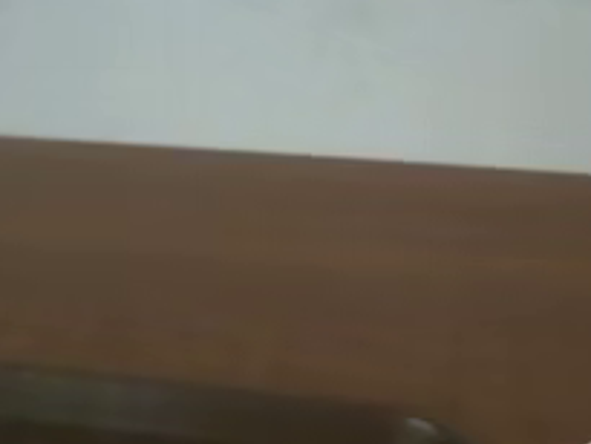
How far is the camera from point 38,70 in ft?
2.127

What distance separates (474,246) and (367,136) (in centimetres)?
13.8

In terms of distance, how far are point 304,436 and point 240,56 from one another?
1.039 ft

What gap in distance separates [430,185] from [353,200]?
55mm

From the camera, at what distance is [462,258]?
508mm

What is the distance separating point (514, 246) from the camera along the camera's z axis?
1.710 feet

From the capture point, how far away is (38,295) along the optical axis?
1.579ft

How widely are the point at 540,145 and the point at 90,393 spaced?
349mm

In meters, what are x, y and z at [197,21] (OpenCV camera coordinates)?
(-0.060, -0.127, 0.614)

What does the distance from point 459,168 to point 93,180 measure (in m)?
0.236

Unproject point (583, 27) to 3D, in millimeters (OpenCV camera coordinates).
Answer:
(180, -121, 571)

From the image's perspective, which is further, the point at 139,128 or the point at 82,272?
the point at 139,128

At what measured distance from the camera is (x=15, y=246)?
1.739 feet

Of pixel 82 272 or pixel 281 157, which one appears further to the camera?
pixel 281 157

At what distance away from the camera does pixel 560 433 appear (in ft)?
1.225

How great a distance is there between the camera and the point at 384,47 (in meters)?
0.600

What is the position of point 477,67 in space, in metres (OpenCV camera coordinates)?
(0.117, -0.098, 0.594)

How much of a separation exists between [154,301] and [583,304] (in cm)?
21.7

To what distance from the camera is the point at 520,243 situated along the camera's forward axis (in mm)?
525

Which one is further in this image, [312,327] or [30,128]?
[30,128]

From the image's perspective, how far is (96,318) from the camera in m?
0.460
